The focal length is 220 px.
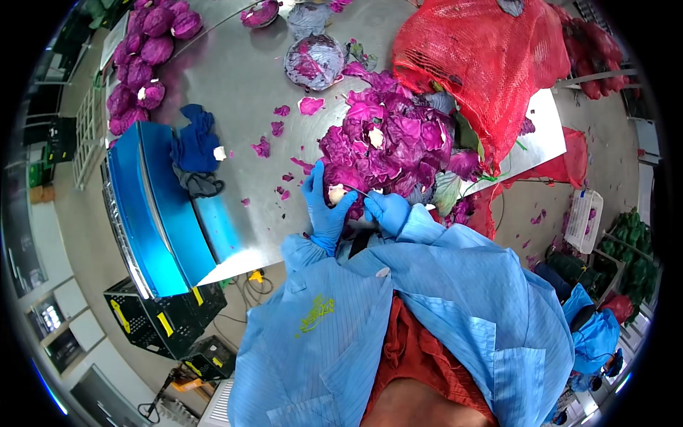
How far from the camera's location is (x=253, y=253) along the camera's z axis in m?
0.577

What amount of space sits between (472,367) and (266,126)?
1.973 ft

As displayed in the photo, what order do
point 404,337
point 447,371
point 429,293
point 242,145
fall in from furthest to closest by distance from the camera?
point 242,145 → point 429,293 → point 404,337 → point 447,371

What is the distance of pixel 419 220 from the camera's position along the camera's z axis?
0.373 metres

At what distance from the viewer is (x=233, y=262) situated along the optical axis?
1.923ft

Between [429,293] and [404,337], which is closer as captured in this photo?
[404,337]

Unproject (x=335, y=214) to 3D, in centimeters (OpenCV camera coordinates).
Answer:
(0.3, -0.1, 41.8)

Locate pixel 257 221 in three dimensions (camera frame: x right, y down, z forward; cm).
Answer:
(-20.5, 1.6, 56.0)

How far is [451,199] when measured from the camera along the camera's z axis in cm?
50.3

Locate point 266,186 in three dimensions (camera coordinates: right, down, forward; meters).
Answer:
(-0.174, -0.073, 0.544)

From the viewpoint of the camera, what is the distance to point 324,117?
1.637 ft

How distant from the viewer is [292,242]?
422mm

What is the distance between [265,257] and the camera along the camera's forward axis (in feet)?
1.898

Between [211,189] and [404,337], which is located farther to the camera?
[211,189]

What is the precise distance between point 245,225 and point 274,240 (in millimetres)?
93

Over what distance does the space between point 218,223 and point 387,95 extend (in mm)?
570

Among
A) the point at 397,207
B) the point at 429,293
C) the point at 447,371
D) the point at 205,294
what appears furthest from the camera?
the point at 205,294

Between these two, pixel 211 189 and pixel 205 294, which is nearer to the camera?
pixel 211 189

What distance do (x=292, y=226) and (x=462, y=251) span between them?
1.342 ft

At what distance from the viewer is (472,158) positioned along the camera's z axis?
0.434 meters

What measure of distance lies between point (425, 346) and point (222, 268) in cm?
60.4

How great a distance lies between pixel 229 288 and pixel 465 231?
160.2 centimetres

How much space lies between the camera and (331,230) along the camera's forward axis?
16.52 inches
